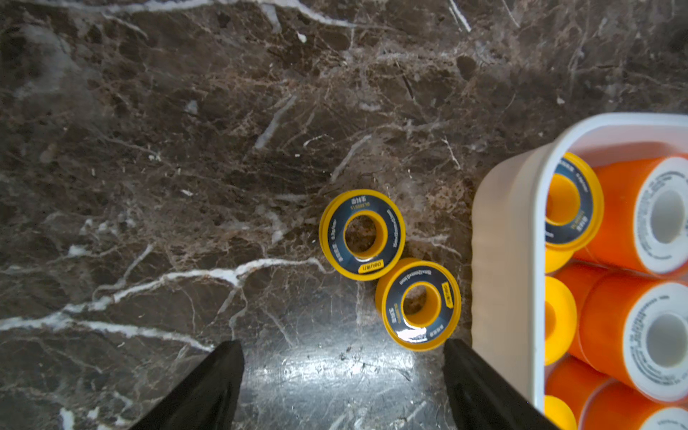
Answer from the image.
Q1. Is nudging the sealing tape spool @ [421, 330] to the left in the camera frame the way to close the gap between it and the gripper?
A1. yes

Q2. Does nudging the orange spool @ [617, 409] on its right side, as the camera sees it, move it farther or closer, relative to the sealing tape spool @ [421, 330]?
A2. closer

Q3. Should a centred tool travel away from or towards the right side of the frame to grab the orange spool @ [617, 409]?
A3. towards

Q4. If this photo were rotated a quarter turn anticlockwise, which part would the white storage box @ [612, 138] end up in, top or bottom?
A4. top

